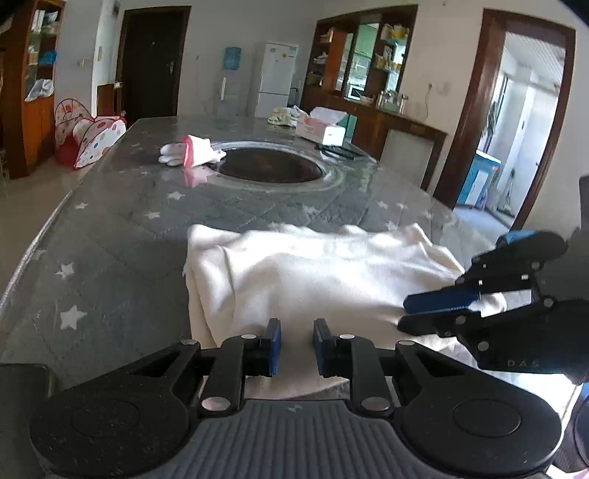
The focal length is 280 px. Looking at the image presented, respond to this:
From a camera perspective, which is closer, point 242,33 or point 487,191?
point 487,191

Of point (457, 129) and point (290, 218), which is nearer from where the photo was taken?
point (290, 218)

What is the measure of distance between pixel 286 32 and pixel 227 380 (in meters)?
4.849

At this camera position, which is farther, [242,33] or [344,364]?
[242,33]

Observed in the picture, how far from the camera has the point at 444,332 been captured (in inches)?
6.28

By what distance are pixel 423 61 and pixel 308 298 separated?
2791 millimetres

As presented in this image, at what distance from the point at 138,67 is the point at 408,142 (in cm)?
402.0

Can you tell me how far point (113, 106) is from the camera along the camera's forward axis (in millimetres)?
2674

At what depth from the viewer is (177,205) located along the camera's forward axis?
31.7 centimetres

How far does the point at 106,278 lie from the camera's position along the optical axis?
0.652 feet

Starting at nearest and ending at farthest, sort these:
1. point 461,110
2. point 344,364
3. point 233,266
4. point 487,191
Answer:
point 344,364 < point 233,266 < point 461,110 < point 487,191

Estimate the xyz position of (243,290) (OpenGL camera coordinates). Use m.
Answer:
(-0.038, -0.022, -0.191)

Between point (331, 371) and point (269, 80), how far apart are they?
4.247 meters

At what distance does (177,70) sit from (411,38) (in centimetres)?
334.0

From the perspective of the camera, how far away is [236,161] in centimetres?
49.4

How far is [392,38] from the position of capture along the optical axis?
2168mm

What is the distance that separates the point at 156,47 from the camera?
282.7 centimetres

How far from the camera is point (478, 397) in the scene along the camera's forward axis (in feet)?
0.172

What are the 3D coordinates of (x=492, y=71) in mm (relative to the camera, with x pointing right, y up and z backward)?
(1590, 1521, -1375)

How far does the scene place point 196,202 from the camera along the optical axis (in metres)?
0.332

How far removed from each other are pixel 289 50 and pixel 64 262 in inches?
167.61

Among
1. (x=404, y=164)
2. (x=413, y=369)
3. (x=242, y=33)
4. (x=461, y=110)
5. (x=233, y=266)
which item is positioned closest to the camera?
(x=413, y=369)

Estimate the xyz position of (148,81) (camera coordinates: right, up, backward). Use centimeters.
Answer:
(-229.7, 275.8, -312.9)
